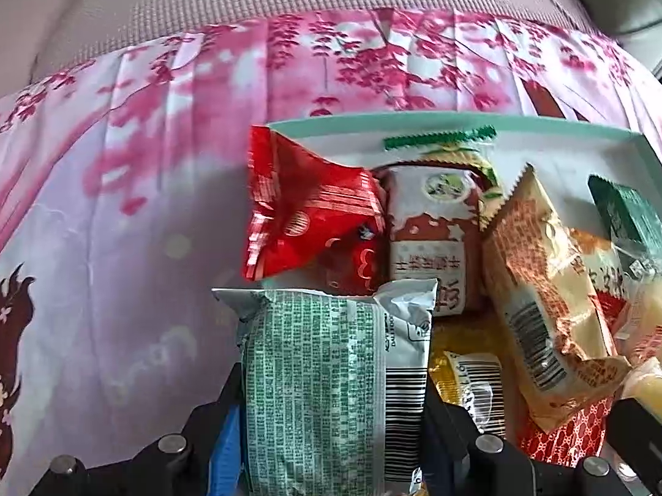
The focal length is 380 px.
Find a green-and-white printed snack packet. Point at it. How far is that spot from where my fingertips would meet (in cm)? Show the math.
Where the fingertips would meet: pixel (325, 375), depth ≈ 13.1 cm
Green-and-white printed snack packet: pixel (332, 368), depth ≈ 9.6 cm
Forward = object depth − fingertip depth = 9.6 − 13.1 = -3.5 cm
Right of the fingertips ≈ 0.2 cm
Down from the fingertips ≈ -1.1 cm
Distance = √(forward² + right² + down²) = √((-3.5)² + 0.2² + (-1.1)²) = 3.7 cm
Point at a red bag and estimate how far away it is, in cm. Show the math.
Position in the image: (315, 208)
Edge pixels: (252, 206), (384, 215)
Size in pixels = √((384 − 252)² + (215 − 206)²) = 132 px
Actual size ≈ 5.2 cm
Distance from the camera = focal length × actual size ÷ size in pixels = 380 × 5.2 ÷ 132 = 15.0 cm
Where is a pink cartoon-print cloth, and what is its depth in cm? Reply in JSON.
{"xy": [29, 310], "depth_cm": 17.3}
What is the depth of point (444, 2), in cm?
29.7
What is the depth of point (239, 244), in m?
0.192
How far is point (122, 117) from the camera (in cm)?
22.3
